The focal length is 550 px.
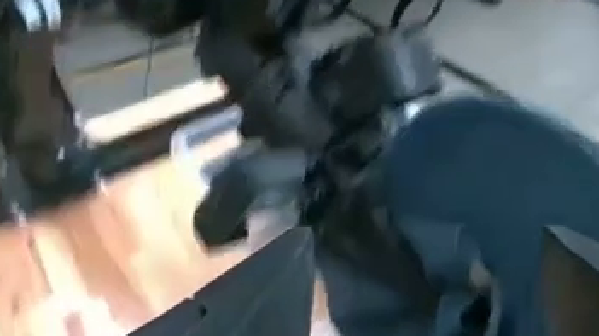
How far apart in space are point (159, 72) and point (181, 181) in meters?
2.148

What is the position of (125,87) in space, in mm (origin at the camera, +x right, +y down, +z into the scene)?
(-802, -379, 2741)

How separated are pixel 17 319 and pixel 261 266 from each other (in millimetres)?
680

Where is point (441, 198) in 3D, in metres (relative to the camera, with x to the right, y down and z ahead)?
(0.067, 0.014, 0.253)

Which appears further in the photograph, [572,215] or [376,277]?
[376,277]

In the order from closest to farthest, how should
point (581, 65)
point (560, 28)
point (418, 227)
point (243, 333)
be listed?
point (243, 333) < point (418, 227) < point (581, 65) < point (560, 28)

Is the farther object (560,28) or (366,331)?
(560,28)

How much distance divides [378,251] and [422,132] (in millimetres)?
64

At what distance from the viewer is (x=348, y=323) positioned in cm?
30.2

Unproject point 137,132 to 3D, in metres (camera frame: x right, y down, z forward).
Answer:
(-0.257, -0.059, 0.943)

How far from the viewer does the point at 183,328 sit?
0.225ft

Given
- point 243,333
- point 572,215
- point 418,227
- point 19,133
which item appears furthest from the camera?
point 19,133

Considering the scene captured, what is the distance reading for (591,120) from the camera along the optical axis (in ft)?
6.804

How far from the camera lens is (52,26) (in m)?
0.533

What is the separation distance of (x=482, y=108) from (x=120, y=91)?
2653mm

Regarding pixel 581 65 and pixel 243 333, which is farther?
pixel 581 65

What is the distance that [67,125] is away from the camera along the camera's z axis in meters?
0.889

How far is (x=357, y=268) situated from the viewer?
0.288 metres

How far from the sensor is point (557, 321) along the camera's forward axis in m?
0.092

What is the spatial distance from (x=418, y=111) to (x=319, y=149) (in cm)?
5.4

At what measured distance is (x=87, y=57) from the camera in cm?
311.5

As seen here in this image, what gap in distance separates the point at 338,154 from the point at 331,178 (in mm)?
14

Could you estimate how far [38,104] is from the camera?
68.6 centimetres
